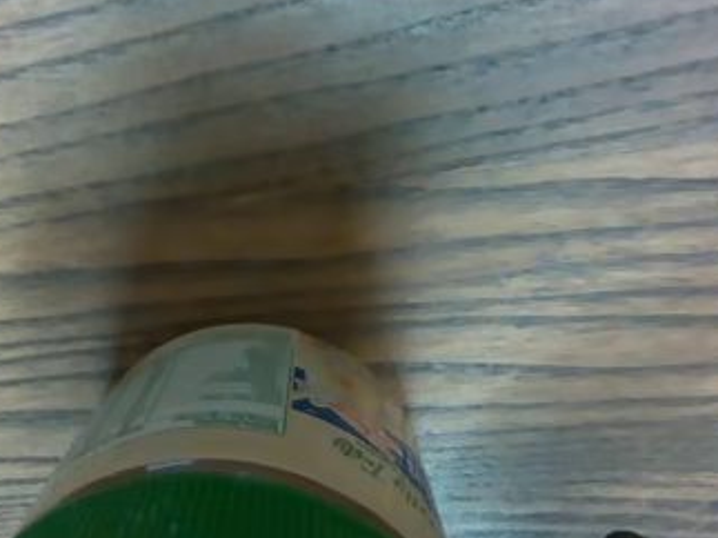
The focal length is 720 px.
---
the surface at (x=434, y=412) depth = 15 cm
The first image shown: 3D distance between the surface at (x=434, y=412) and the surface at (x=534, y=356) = 2 cm
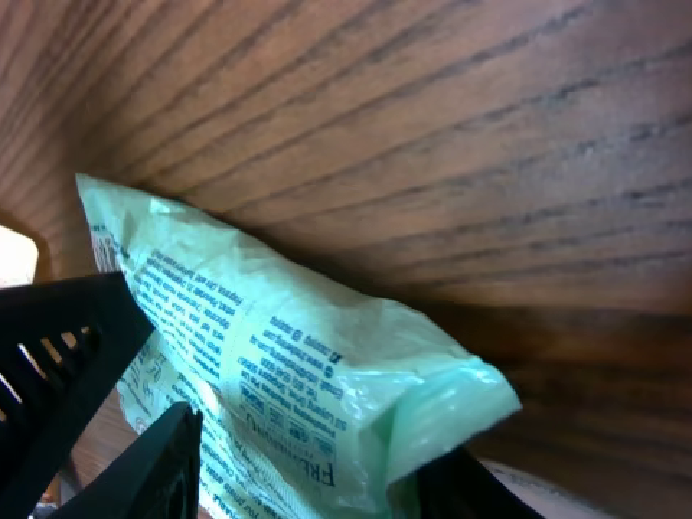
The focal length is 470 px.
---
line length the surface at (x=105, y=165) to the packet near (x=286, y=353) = 10 cm
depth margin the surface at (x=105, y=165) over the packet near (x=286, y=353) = 6 cm
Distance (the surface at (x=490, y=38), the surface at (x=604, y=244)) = 3 cm
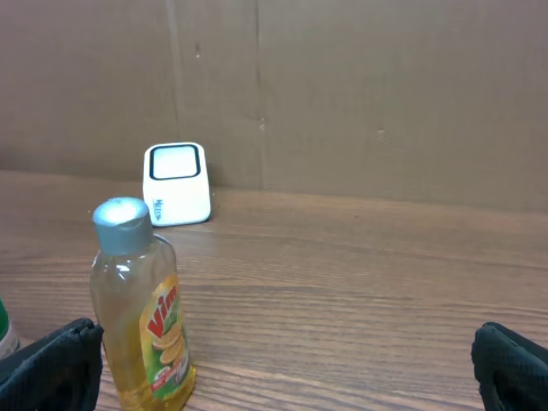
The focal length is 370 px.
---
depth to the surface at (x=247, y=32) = 56 cm
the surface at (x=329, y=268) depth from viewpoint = 44 cm
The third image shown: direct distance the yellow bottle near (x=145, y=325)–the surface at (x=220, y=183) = 46 cm
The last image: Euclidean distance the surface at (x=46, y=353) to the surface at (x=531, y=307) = 43 cm
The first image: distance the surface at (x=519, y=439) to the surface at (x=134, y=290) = 8 cm
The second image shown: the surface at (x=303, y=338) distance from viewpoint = 8 cm
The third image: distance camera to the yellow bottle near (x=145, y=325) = 24 cm
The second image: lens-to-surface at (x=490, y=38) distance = 7 cm
